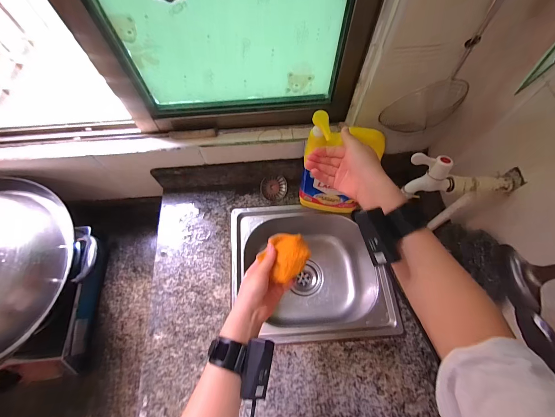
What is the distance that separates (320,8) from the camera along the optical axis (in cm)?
44.0

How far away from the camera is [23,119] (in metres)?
0.824

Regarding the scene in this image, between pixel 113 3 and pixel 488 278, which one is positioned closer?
pixel 113 3

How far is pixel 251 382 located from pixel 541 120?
56.2cm

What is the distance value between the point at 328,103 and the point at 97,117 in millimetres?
998

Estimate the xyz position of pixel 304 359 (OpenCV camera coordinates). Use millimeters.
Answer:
(59, 328, 559)

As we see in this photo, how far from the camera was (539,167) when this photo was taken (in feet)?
1.313

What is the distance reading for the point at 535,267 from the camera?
0.289 meters

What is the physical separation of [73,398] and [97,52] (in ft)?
2.617

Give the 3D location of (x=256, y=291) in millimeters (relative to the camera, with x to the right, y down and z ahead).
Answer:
(-33, 128, 399)

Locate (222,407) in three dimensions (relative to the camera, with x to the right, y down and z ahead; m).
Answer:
(-0.072, 0.260, 0.335)

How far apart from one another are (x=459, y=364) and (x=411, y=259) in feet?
0.365

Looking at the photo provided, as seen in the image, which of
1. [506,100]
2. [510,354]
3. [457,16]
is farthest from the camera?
[506,100]

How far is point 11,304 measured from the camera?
1.705 ft

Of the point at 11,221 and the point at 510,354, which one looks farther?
the point at 11,221

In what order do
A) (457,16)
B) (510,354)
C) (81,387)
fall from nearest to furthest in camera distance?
(510,354) → (457,16) → (81,387)

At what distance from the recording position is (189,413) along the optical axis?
1.091 feet

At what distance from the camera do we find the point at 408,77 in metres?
0.467

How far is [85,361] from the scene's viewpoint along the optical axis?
2.191ft

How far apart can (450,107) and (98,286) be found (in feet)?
3.172

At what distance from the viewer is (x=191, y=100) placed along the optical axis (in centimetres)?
58.7

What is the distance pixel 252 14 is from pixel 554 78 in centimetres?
46.6

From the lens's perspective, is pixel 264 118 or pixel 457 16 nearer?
pixel 457 16
